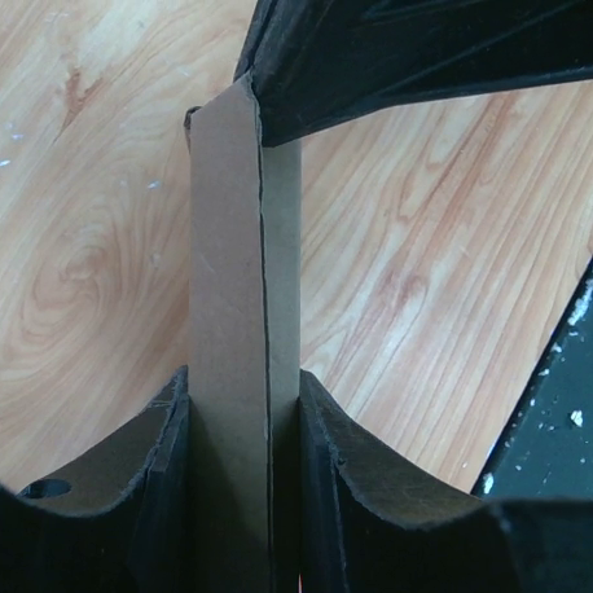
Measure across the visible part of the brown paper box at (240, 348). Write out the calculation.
True span ≈ 2.2 cm
Opposite edges: (192, 348), (299, 349)
Span in pixels = √((299 - 192)² + (349 - 348)²) = 107 px
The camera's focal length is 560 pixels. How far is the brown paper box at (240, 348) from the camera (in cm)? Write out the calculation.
Depth = focal length × true span / span in pixels = 560 × 2.2 / 107 = 11.5 cm
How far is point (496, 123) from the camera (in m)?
0.222
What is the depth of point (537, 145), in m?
0.224
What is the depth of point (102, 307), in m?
0.200
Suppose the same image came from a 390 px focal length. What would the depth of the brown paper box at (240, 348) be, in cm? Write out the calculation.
Depth = focal length × true span / span in pixels = 390 × 2.2 / 107 = 8.0 cm
